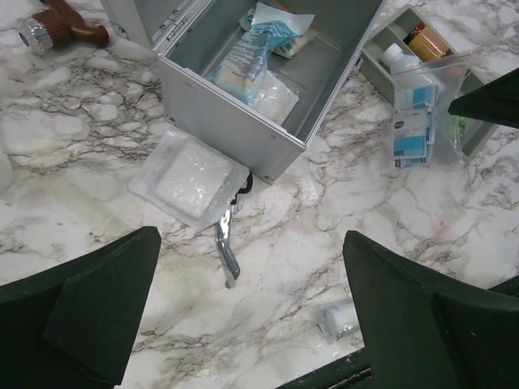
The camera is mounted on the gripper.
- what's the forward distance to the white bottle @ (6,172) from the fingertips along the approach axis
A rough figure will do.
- about 144 millimeters
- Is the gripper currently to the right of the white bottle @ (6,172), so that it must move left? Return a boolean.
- true
